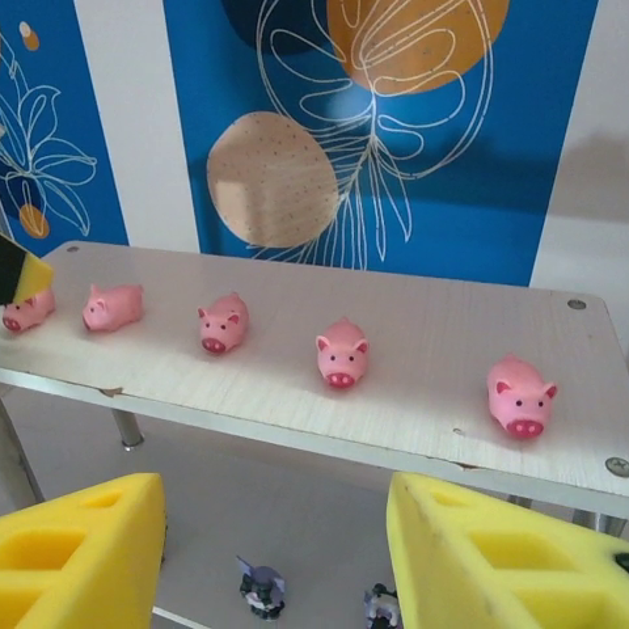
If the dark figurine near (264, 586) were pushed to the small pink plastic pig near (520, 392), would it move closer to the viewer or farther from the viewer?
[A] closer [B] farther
[A]

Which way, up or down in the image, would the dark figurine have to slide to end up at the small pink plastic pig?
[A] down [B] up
[B]

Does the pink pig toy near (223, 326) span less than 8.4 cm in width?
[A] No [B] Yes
[B]

